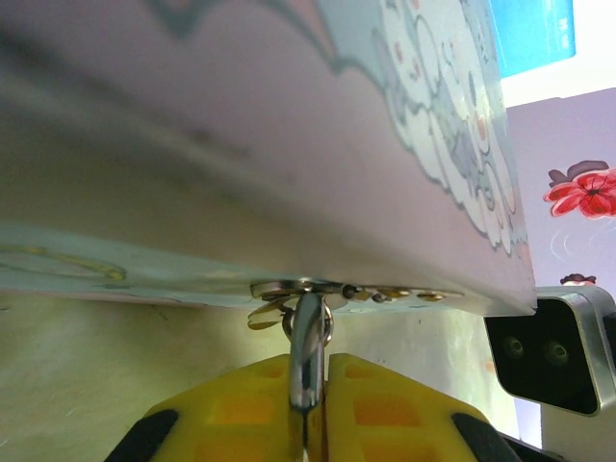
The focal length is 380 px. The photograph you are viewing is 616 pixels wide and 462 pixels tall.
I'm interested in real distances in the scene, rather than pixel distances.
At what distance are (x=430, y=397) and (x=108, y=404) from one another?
68 mm

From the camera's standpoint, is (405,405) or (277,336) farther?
(277,336)

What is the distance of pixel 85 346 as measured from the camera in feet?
0.261

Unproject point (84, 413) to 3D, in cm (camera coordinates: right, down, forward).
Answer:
(-4.6, 3.8, 7.7)

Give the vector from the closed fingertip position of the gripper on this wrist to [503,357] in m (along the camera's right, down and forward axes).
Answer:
(0.081, 0.024, 0.062)

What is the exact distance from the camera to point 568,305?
13.2 cm

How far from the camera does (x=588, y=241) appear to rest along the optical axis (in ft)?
1.774

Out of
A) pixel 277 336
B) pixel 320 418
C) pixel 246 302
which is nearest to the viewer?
pixel 320 418

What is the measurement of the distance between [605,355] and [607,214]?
0.523 metres

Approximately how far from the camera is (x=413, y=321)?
0.785ft

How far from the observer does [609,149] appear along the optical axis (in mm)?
541

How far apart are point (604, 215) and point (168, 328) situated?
0.636m

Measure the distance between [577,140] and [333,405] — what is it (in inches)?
26.11

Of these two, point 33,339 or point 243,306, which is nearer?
point 33,339

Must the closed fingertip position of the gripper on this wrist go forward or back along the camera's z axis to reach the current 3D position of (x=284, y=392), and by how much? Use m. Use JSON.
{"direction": "back", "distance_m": 0.025}

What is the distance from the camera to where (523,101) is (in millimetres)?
365

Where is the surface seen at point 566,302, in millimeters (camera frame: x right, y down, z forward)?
(91, 25, 132)

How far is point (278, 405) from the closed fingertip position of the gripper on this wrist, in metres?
0.030

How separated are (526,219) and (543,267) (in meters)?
0.077

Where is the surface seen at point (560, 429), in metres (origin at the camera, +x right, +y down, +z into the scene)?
(0.100, 0.079, 0.148)

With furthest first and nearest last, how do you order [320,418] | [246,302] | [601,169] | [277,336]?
[601,169] → [277,336] → [246,302] → [320,418]

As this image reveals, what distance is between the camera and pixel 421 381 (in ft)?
0.772

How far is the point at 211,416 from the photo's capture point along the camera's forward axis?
0.206ft

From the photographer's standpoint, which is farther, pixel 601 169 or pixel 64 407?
pixel 601 169

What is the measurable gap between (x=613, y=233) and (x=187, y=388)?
63.0cm

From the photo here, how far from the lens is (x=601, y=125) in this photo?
55.1cm

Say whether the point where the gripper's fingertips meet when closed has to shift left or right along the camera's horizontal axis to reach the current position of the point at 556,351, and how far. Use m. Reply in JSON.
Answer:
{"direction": "right", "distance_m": 0.090}
